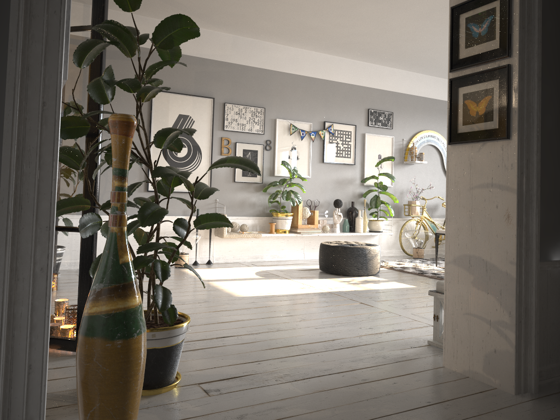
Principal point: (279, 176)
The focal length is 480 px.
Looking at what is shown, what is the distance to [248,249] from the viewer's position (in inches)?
254

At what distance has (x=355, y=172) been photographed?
289 inches

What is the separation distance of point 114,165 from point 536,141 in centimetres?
189

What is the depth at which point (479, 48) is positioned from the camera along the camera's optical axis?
2452mm

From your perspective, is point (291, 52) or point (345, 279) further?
point (291, 52)

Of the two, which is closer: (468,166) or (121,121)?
(121,121)

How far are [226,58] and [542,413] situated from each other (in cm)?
534

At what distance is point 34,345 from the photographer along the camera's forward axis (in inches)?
49.7

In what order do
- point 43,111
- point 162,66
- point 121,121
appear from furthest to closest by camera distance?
point 162,66
point 121,121
point 43,111

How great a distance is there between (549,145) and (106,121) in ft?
7.33

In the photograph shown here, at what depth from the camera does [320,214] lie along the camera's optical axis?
678 centimetres

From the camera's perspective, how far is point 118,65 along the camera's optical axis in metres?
5.69

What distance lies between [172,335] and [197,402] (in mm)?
293

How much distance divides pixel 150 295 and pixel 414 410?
126cm

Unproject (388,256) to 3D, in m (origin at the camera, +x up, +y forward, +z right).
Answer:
(-1.24, 7.53, 1.69)

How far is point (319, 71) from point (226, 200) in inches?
93.3

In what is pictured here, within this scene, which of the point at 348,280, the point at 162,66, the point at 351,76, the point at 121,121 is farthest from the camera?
the point at 351,76

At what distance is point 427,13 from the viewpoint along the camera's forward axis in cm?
548

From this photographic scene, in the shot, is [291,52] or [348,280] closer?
[348,280]

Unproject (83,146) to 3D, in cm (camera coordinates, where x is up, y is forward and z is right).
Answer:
(16, 264, -107)

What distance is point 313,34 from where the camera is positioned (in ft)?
20.6

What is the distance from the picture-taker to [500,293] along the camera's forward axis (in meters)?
2.29

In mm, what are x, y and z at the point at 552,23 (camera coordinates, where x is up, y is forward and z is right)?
(789, 2485, 1400)
